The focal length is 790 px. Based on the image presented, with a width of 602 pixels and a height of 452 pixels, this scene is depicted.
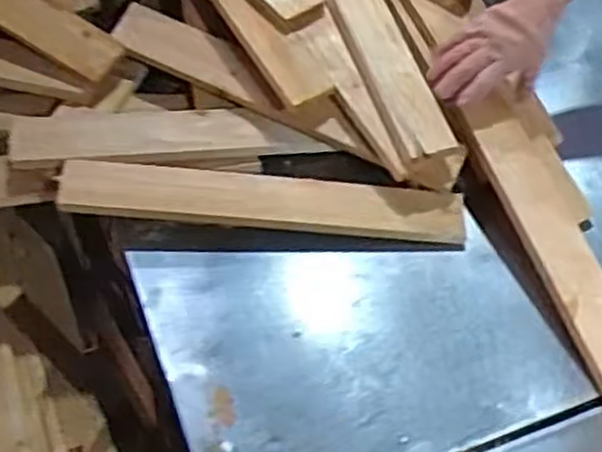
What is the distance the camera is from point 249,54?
1043mm

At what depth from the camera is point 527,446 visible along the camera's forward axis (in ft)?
2.728

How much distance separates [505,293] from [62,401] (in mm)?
595

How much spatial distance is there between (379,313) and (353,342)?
49 millimetres

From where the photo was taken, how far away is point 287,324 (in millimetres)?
923

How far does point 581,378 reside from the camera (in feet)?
2.891

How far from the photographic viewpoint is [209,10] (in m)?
1.087

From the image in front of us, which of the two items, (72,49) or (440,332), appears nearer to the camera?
(440,332)

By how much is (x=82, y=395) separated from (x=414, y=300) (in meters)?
0.467

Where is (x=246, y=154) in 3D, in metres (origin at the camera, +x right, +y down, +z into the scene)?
(-0.069, -0.091, 1.018)

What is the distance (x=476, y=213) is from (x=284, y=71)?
305mm

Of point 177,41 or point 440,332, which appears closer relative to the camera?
point 440,332

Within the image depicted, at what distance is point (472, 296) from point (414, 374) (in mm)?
133

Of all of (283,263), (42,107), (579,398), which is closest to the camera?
(579,398)

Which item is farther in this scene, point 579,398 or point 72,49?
point 72,49

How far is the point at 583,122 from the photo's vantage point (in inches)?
43.46

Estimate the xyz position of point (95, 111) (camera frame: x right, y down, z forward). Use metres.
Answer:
(-0.265, -0.147, 1.038)

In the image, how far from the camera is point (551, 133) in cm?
102.3

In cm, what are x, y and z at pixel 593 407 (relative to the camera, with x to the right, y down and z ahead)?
(32.7, 20.2, 86.0)

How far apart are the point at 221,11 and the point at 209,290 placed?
0.375 meters

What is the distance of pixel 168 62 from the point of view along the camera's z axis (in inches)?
42.47

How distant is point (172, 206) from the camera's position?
3.139 ft

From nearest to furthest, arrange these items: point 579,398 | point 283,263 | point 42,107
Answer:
point 579,398 → point 283,263 → point 42,107
